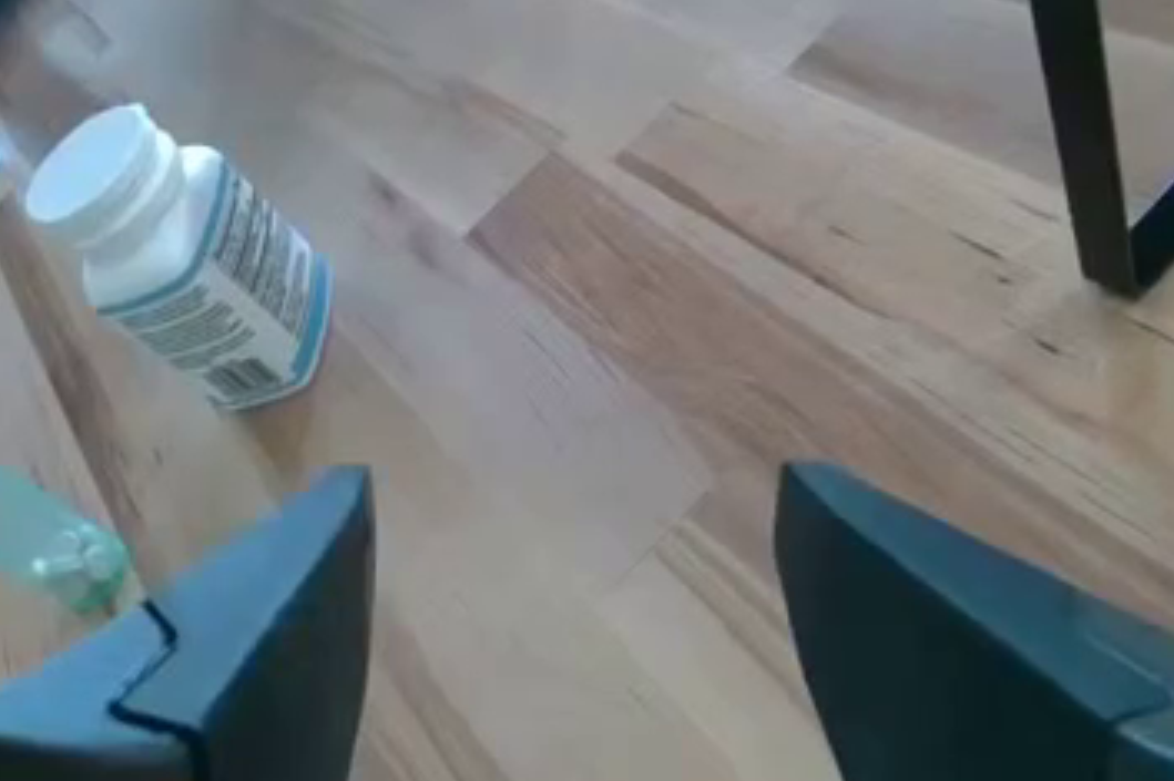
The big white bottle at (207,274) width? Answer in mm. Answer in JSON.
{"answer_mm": 52}
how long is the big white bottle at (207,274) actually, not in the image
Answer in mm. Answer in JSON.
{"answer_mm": 92}
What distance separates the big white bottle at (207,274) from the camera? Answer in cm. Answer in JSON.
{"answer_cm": 28.1}
